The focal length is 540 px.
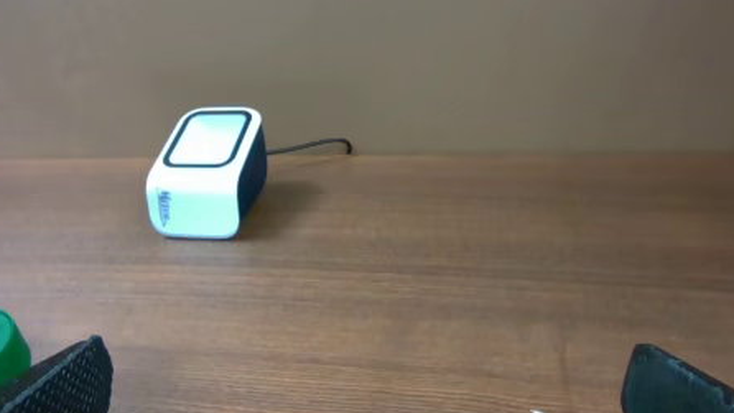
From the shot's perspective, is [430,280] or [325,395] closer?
[325,395]

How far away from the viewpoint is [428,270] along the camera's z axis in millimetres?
429

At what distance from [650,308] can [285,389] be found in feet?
0.83

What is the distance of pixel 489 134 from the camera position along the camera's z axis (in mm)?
612

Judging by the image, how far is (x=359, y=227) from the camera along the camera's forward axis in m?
0.49

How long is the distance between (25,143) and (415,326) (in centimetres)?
61.4

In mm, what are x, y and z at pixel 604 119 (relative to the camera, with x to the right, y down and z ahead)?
(264, -97, 585)

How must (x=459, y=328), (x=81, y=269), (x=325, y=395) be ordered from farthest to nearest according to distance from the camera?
(x=81, y=269) > (x=459, y=328) > (x=325, y=395)

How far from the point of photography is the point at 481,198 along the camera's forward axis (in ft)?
1.73

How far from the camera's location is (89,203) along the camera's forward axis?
0.58 meters

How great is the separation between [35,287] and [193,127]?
0.20 metres

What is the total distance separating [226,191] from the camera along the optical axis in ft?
1.53

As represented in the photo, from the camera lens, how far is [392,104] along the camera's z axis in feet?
2.00

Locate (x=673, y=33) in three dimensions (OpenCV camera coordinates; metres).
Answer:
(0.313, -0.176, 0.530)

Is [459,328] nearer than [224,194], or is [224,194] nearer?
[459,328]

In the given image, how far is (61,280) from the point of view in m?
0.45

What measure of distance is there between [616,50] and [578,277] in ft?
0.91

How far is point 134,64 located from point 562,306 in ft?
1.77

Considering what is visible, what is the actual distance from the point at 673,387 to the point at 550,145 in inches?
22.11

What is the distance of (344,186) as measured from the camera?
0.57 meters

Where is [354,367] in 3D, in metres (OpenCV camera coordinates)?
(-0.008, 0.102, 0.345)

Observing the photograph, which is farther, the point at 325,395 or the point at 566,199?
the point at 566,199

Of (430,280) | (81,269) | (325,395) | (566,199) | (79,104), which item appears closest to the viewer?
(325,395)
